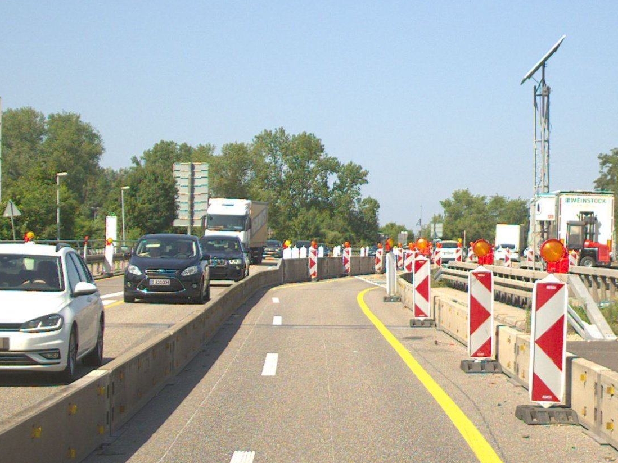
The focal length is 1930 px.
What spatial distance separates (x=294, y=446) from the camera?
14.2 meters

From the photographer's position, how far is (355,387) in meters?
19.8

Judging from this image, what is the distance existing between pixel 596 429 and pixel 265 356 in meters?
9.23

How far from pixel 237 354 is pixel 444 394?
6.23m

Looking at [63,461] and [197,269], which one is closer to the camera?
[63,461]

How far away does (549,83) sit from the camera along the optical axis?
163 ft

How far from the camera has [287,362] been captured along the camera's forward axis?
23.4m

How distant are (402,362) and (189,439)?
914 cm

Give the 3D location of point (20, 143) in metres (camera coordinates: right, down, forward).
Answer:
(-10.45, -3.18, 70.49)

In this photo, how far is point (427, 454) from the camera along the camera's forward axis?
1363 cm

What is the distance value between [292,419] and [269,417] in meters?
0.24

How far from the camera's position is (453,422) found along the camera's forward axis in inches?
632

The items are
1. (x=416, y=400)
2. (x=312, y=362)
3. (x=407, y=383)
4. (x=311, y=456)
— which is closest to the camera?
(x=311, y=456)

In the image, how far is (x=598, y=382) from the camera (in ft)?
52.1

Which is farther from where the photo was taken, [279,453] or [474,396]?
[474,396]

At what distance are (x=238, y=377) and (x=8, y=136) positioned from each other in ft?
168

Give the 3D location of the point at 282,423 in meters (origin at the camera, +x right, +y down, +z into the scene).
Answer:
(-0.22, 1.57, 15.79)

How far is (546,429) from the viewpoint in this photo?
1547cm

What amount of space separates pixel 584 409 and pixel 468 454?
297 centimetres

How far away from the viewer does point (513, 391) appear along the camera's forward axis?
19410 mm

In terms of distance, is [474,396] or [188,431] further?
[474,396]

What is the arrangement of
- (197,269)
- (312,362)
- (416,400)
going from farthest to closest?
1. (197,269)
2. (312,362)
3. (416,400)

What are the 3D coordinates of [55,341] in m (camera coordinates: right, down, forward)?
(-2.67, 1.16, 20.43)
